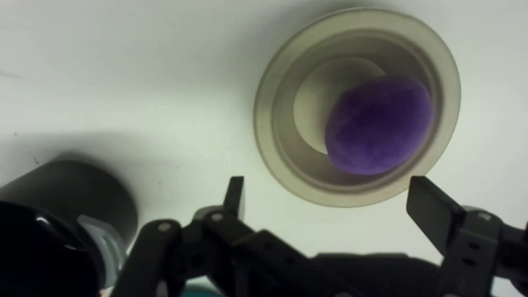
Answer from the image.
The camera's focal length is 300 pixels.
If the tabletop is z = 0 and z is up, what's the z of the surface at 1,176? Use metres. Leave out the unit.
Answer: 0.000
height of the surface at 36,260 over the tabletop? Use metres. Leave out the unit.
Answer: 0.035
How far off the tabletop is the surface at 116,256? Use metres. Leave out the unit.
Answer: 0.080
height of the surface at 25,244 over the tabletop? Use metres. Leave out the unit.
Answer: 0.028
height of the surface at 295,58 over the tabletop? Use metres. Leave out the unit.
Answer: 0.038
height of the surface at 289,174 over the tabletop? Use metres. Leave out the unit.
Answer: 0.039
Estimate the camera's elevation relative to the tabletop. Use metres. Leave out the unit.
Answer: 0.258
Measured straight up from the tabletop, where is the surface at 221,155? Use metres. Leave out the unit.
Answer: 0.000
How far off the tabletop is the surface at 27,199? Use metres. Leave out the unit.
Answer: 0.078
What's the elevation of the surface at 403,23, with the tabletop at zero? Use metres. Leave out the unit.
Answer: 0.035
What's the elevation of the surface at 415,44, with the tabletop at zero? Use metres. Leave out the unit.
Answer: 0.034
